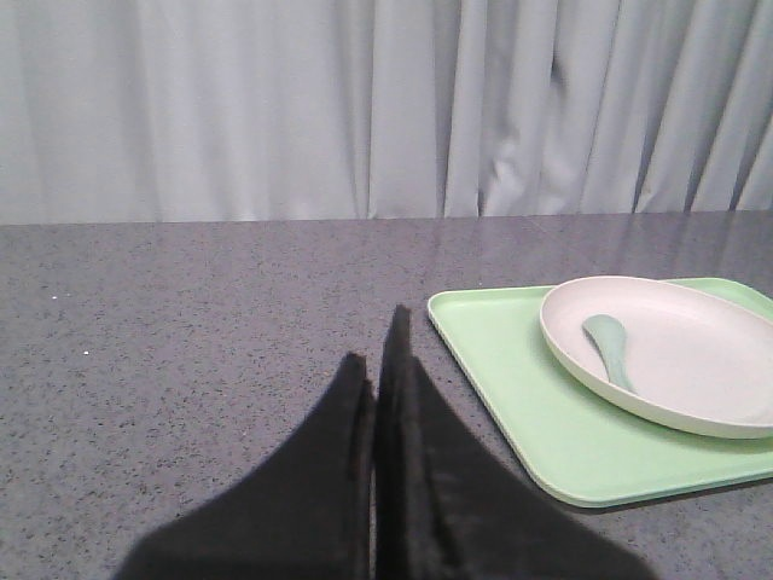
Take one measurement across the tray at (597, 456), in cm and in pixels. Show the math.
Actual size ≈ 26.3 cm
Edge pixels: (428, 306), (696, 490)
Size in pixels = √((696 − 428)² + (490 − 306)²) = 325 px
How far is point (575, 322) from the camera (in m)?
0.56
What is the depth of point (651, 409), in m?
0.42
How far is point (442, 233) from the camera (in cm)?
77.4
